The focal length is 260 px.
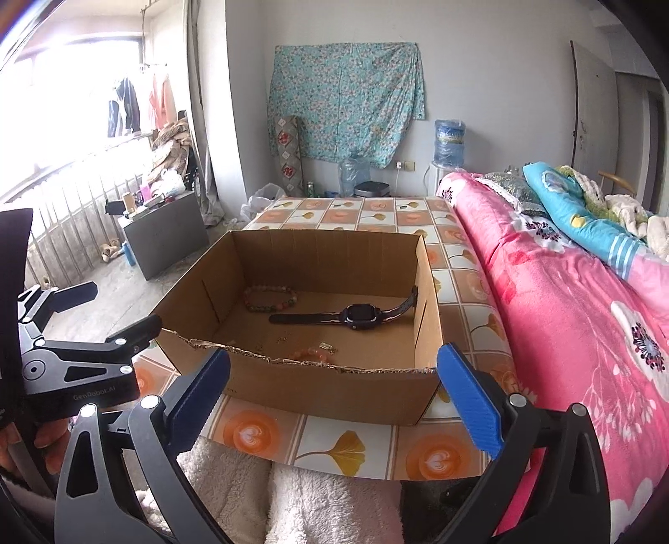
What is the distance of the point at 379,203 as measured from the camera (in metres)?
0.770

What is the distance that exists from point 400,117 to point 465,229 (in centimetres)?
164.5

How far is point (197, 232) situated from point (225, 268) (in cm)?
144.4

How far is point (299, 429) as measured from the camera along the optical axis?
0.790 ft

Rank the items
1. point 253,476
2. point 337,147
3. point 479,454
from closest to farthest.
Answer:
point 479,454
point 253,476
point 337,147

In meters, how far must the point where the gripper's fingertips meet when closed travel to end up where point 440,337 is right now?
0.107

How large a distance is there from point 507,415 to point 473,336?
0.294m

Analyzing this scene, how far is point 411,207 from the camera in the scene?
713 millimetres

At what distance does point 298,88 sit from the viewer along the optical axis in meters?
1.771

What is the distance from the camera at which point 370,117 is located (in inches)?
72.35

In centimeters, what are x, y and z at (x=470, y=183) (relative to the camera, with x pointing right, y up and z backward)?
(48.2, 32.4, -75.9)

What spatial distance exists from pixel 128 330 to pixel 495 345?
0.403 m

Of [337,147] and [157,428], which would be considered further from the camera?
[337,147]

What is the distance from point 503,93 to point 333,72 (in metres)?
1.466

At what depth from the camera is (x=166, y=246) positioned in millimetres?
1418

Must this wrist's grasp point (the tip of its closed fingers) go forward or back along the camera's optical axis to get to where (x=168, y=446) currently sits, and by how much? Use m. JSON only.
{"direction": "back", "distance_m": 0.076}

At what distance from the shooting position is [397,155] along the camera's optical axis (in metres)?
1.990

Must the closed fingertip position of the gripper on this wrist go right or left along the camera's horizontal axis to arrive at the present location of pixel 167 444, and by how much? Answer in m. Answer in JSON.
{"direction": "left", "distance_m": 0.051}

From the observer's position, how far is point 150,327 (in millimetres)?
143

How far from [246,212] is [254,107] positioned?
0.911 meters

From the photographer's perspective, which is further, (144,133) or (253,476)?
(144,133)

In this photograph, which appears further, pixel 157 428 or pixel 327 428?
pixel 327 428

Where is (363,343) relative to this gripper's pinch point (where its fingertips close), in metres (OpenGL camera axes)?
(0.041, -0.053, -0.205)

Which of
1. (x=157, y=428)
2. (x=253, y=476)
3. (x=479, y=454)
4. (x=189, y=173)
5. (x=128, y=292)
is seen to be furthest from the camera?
(x=189, y=173)

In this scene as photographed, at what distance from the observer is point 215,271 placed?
35.8 centimetres

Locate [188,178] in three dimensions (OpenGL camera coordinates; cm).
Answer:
(-118.8, 81.8, -178.3)

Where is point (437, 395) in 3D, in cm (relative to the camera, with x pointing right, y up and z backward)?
(12.3, -13.7, -25.7)
